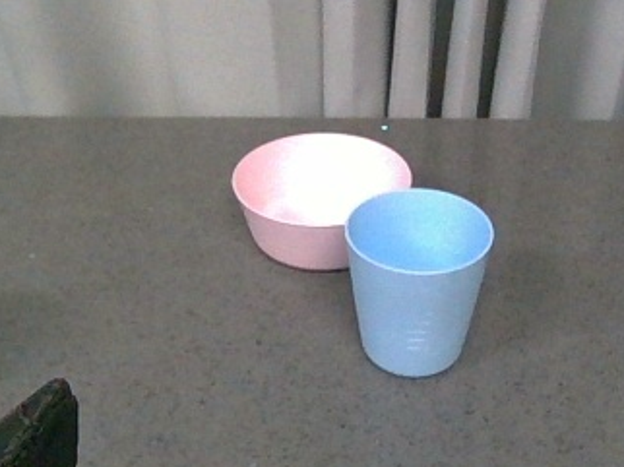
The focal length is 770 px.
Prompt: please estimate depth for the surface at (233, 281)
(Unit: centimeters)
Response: 50.6 cm

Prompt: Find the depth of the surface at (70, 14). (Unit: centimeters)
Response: 68.1 cm

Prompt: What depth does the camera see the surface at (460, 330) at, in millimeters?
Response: 415 mm

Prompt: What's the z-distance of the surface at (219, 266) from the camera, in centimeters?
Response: 52.1 cm

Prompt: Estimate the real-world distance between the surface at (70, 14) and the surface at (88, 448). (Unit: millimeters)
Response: 429 mm

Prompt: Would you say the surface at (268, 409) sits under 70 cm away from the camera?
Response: yes

